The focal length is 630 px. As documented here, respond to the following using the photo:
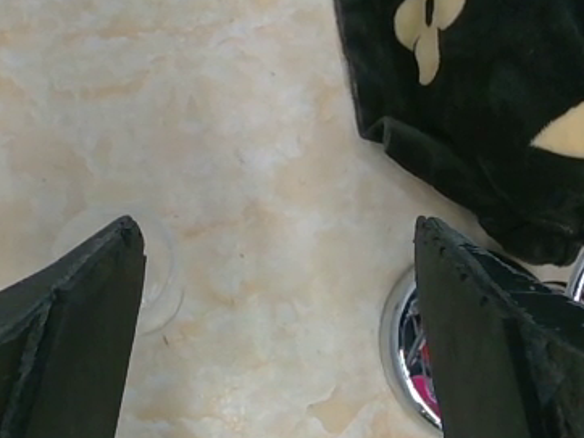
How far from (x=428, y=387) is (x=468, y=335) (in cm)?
38.7

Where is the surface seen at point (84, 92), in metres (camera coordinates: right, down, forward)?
(-0.165, -0.101, 0.491)

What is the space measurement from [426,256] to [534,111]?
0.314m

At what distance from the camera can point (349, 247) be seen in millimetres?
504

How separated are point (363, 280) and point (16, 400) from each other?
0.430 meters

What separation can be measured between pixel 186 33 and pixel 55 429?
461mm

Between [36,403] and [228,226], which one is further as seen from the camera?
[228,226]

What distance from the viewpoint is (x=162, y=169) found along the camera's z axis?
19.32 inches

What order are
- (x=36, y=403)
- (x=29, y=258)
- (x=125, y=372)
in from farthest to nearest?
1. (x=29, y=258)
2. (x=125, y=372)
3. (x=36, y=403)

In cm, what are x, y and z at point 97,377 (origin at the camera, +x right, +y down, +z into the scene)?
(-3.5, 2.8, 11.6)

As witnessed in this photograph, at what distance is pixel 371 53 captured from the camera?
52.6cm

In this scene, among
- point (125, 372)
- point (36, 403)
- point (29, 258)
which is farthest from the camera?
point (29, 258)

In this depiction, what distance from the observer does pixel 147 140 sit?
1.616ft

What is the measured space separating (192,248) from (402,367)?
0.179 meters

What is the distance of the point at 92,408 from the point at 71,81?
1.403ft

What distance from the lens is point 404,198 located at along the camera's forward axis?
519 mm

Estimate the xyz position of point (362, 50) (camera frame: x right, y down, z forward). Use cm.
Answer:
(6.0, -14.3, 52.7)

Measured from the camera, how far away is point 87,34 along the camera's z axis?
500 mm

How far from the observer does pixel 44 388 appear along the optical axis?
0.296 ft

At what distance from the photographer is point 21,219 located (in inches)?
18.41

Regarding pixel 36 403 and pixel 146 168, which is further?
pixel 146 168

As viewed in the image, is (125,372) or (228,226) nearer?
(125,372)

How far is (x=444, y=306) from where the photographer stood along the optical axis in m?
0.125
